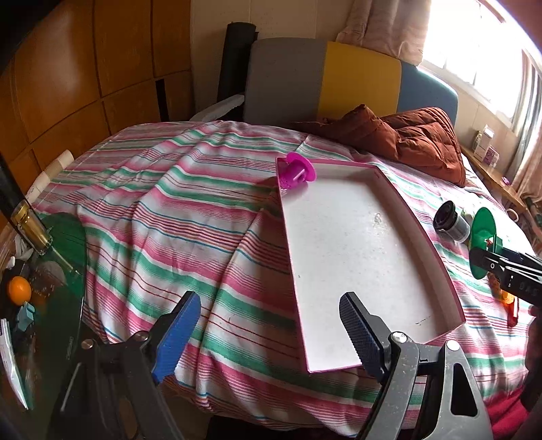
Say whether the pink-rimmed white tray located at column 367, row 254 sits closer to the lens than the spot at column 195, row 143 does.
Yes.
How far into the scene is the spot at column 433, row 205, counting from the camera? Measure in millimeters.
329
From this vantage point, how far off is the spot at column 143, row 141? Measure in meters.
0.470
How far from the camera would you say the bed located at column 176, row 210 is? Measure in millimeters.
278
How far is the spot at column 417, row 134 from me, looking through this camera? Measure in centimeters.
45.0
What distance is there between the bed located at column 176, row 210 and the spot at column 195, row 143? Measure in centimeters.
22.8
